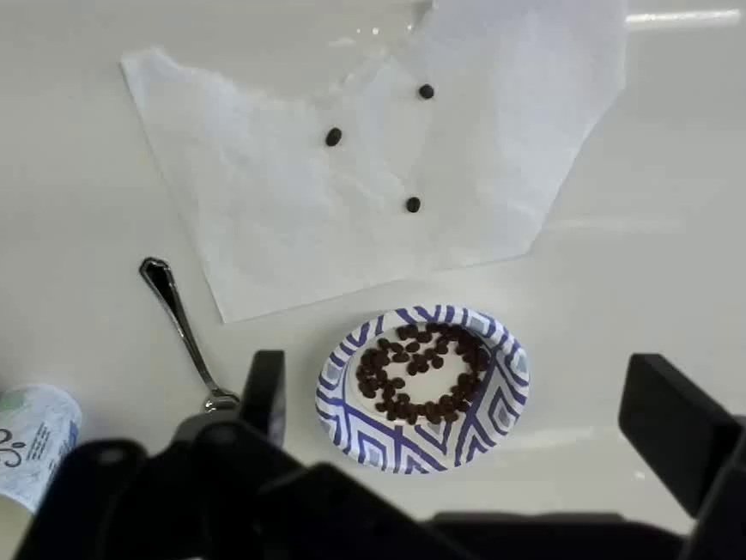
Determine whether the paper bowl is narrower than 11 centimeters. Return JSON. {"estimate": false}
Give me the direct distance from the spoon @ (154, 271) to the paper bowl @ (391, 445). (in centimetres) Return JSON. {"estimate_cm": 21.5}
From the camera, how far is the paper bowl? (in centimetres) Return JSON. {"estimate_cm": 47.8}
